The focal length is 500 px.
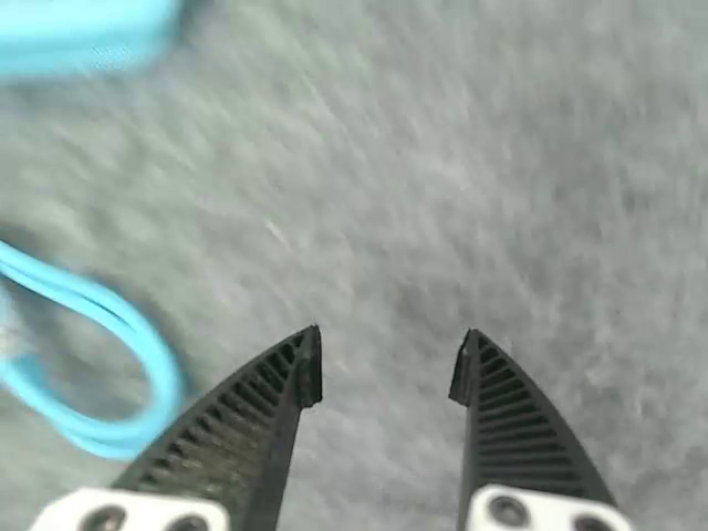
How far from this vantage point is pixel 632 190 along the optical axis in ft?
0.63

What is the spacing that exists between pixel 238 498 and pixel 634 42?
21.3cm

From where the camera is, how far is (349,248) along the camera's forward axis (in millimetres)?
180

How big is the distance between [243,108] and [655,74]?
160 mm

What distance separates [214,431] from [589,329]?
14.7 cm

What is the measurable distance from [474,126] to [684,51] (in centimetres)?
9.3

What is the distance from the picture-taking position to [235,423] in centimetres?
9.5

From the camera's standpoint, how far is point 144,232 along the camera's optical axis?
0.565ft

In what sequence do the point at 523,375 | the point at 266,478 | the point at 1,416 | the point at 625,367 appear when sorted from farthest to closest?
1. the point at 625,367
2. the point at 1,416
3. the point at 523,375
4. the point at 266,478

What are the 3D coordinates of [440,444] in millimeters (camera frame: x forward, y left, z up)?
(179, -27, -64)

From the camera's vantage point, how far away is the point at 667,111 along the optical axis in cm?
19.7

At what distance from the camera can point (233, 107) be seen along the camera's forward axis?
0.18 metres

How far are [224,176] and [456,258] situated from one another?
89 millimetres

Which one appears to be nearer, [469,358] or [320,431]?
[469,358]

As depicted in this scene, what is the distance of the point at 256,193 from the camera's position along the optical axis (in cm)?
17.7

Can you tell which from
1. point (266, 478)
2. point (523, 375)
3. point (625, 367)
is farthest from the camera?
point (625, 367)

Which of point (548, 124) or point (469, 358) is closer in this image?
point (469, 358)

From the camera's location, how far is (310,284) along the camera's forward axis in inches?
7.01

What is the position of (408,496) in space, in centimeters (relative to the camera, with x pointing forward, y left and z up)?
(17.7, -1.6, -8.1)

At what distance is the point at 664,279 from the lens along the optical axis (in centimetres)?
19.2

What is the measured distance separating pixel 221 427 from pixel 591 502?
6.4cm

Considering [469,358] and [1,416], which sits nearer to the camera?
[469,358]

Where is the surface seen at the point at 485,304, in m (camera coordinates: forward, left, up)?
(0.185, -0.045, -0.014)
